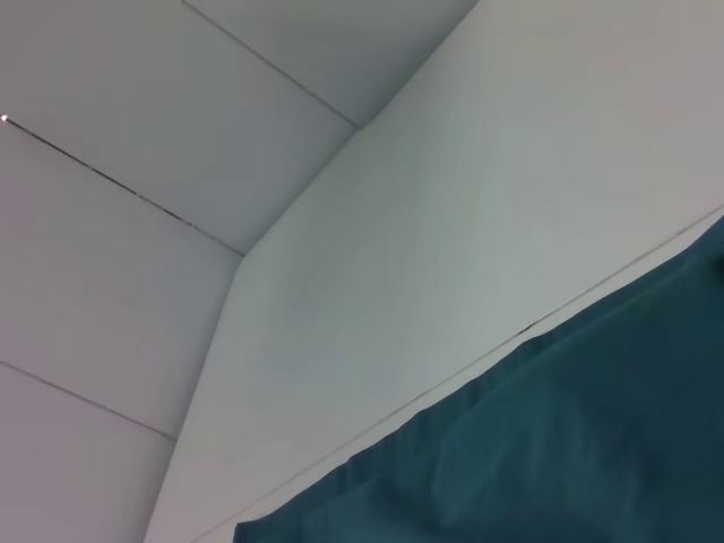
1. How far does pixel <244, 487> lie from the point of view of this shot?
[A] 4740 millimetres
[B] 720 millimetres
[C] 2529 millimetres
[D] 1349 millimetres
B
2. Need depth of pixel <672, 444> from the camera.
[A] 167 millimetres
[B] 315 millimetres
B
3. Is the separation between pixel <165, 403> and the camera under 600 millimetres?
[A] Yes
[B] No
B
